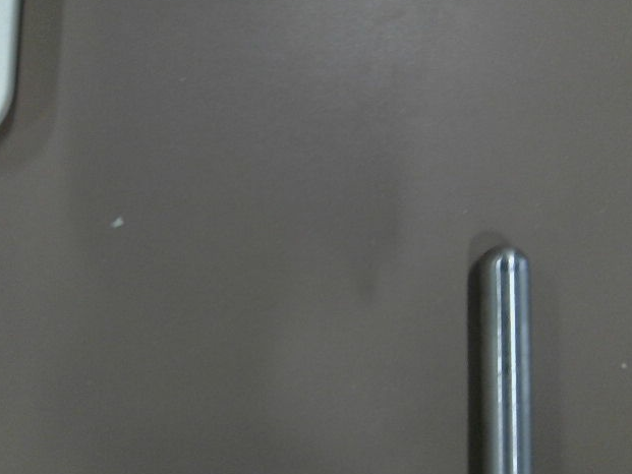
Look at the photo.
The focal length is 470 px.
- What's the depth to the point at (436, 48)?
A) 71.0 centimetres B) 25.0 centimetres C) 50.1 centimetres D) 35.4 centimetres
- B) 25.0 centimetres
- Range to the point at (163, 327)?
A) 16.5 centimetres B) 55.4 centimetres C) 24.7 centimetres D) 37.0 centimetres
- C) 24.7 centimetres
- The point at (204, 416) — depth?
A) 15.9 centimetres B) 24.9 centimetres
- B) 24.9 centimetres
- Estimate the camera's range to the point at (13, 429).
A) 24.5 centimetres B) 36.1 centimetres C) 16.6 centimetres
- A) 24.5 centimetres
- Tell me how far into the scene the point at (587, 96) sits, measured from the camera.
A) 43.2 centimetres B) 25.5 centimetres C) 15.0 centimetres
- B) 25.5 centimetres
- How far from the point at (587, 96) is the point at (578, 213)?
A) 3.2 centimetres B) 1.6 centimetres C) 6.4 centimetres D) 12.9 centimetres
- C) 6.4 centimetres
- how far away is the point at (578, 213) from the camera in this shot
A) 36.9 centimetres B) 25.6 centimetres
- B) 25.6 centimetres
